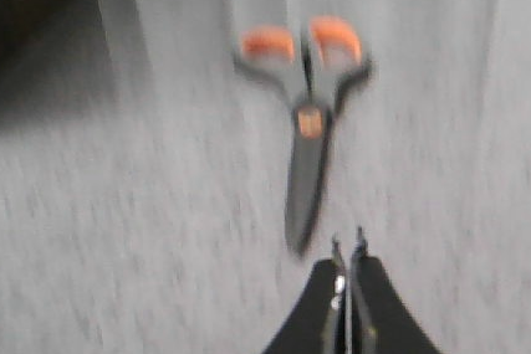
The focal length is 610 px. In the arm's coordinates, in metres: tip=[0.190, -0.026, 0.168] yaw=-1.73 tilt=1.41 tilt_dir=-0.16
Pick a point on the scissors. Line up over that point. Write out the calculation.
Scissors: at (315, 72)
Where the gripper would land: below the picture
Offset right in the picture ≈ -0.015 m
Offset up in the picture ≈ 0.215 m
Picture right, in the arm's axes = (cos(yaw), sin(yaw)) = (cos(-1.73), sin(-1.73)) = (-0.159, -0.987)
Picture up, in the arm's axes = (-sin(yaw), cos(yaw)) = (0.987, -0.159)
Move = offset right × picture right + offset up × picture up = -0.015 × (-0.159, -0.987) + 0.215 × (0.987, -0.159) = (0.215, -0.019) m
Target = tip + move = (0.190, -0.026) + (0.215, -0.019) = (0.405, -0.045) m
Distance to move = √(0.215² + (-0.019)²) = 0.216 m
Lined up before moving (within 0.02 m)? 0.216 ≥ 0.02, so no
